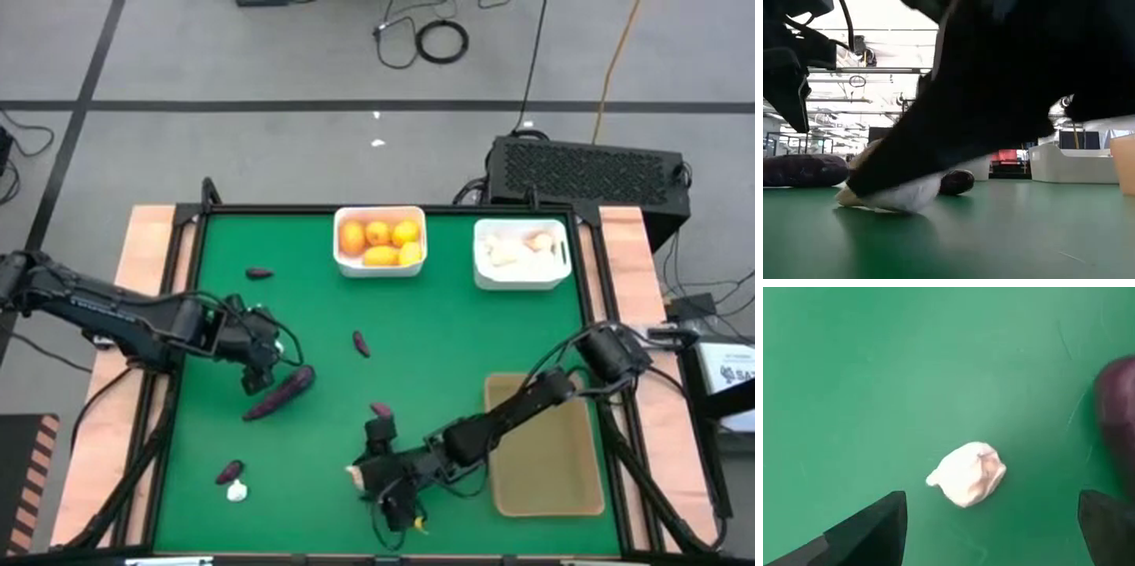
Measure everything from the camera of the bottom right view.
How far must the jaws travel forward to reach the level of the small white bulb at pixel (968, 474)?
About 2.0 in.
